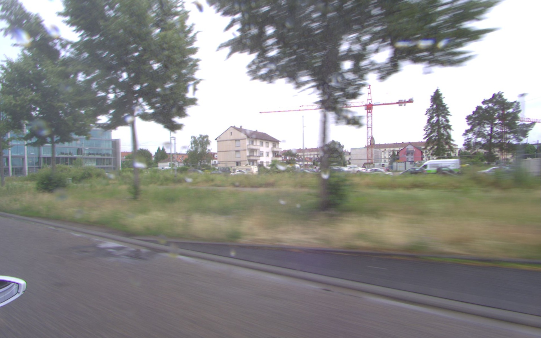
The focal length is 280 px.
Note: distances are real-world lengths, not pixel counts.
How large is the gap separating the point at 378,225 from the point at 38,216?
11.2m

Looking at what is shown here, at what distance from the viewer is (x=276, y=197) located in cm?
1223

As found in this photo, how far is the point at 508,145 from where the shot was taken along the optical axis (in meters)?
59.9

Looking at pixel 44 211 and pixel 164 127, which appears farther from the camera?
pixel 164 127

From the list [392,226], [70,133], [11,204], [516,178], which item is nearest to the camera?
[392,226]

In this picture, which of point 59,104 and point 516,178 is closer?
point 516,178

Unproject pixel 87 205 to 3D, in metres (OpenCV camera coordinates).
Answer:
(-7.76, 1.26, 11.70)

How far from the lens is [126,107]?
50.4 ft

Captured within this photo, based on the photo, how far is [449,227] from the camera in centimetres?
598

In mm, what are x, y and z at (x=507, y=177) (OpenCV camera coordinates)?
(12368, 165, 14439)

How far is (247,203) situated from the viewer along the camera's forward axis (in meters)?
10.9

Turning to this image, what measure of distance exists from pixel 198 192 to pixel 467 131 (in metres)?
71.7

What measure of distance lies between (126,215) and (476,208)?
10.1 meters

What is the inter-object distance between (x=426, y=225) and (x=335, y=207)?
267 centimetres

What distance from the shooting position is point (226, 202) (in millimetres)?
10617

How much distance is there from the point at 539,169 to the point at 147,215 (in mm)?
20994

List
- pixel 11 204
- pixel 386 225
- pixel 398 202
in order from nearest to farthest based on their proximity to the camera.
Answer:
1. pixel 386 225
2. pixel 398 202
3. pixel 11 204

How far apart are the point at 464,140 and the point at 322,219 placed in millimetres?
76803

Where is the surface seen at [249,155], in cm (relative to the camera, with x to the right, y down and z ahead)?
(-571, -484, 7408)

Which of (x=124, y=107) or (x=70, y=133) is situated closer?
(x=124, y=107)

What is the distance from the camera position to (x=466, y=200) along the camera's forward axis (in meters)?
8.64

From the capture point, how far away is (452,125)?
63.6m

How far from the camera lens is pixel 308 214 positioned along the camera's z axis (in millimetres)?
8401
